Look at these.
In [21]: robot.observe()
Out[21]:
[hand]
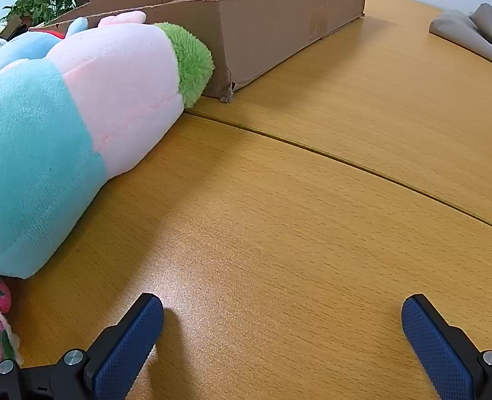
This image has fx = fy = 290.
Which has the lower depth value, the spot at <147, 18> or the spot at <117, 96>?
the spot at <117, 96>
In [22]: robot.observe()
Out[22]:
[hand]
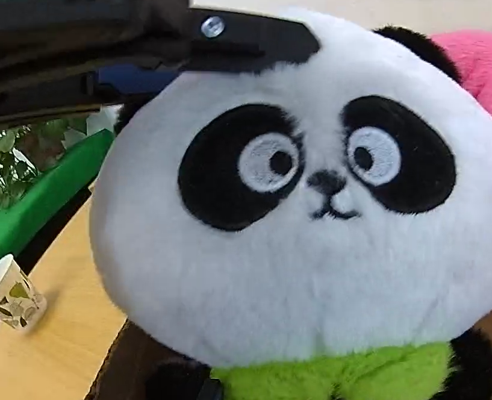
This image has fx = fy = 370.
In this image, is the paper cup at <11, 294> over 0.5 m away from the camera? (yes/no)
no
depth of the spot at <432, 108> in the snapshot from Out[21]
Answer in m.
about 0.185 m
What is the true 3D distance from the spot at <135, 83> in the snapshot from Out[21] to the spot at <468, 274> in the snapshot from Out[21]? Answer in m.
about 0.191 m
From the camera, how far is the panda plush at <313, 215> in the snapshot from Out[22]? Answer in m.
about 0.094 m
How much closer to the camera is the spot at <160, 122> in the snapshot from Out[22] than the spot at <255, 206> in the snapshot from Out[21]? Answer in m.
0.032 m
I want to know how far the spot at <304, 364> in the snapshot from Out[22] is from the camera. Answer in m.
about 0.093 m
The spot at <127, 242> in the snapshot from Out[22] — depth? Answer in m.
about 0.103 m
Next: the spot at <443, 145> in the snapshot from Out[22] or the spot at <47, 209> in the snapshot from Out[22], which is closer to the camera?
the spot at <443, 145> in the snapshot from Out[22]
